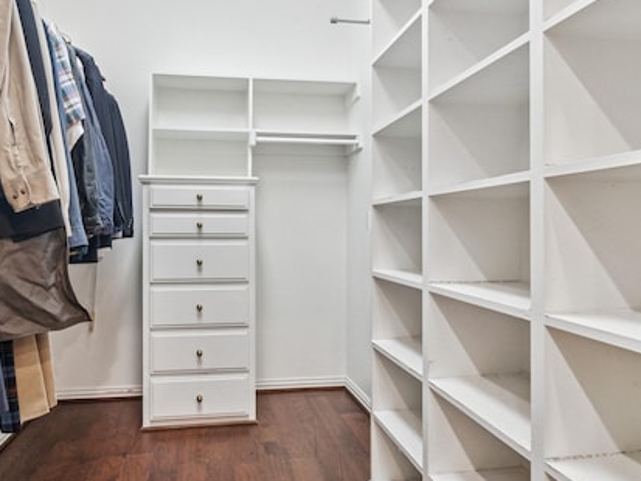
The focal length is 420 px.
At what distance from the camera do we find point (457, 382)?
116 cm

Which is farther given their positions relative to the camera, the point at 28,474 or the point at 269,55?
the point at 269,55

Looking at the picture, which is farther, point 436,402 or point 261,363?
point 261,363

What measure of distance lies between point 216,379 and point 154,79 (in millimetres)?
1641

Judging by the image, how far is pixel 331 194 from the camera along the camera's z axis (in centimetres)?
263

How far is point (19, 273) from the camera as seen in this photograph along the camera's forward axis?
35.6 inches

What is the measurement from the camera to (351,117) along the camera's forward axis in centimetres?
254

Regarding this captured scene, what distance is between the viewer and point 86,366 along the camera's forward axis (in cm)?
230

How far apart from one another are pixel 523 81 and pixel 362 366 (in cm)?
175

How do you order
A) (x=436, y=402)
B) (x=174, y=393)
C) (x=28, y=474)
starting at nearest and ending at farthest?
(x=436, y=402)
(x=28, y=474)
(x=174, y=393)

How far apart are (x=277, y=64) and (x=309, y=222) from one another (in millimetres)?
989

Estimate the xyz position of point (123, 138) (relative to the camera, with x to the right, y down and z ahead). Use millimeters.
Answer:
(-1021, -525, 2045)

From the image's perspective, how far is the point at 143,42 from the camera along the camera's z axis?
2360 mm

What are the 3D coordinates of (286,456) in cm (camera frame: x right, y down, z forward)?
(-16, 94, 181)

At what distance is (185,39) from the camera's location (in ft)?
7.90

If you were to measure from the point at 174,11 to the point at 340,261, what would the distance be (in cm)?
181

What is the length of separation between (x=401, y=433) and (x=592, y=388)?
74 cm

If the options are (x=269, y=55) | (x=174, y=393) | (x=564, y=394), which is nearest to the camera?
(x=564, y=394)

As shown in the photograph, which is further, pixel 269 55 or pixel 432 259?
pixel 269 55

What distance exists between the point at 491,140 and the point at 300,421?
5.36ft

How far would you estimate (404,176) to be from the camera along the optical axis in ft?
5.21

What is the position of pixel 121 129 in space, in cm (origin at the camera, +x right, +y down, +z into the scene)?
(-103, -57, 204)

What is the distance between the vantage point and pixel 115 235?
183cm
